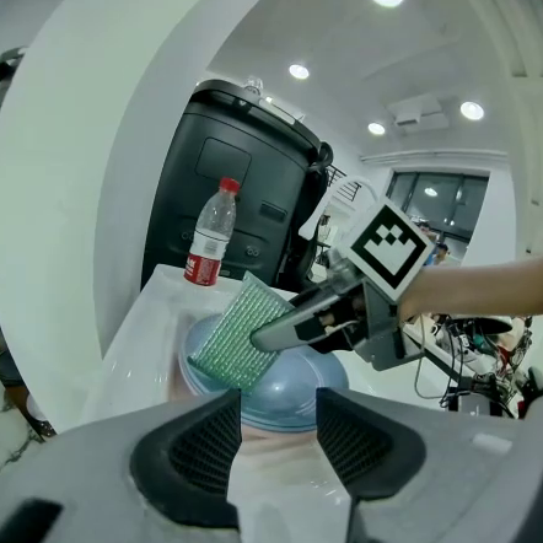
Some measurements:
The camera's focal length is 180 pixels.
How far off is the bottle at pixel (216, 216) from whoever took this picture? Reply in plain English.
About 11.3in from the camera.
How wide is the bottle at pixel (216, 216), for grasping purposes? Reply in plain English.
About 2.3in.
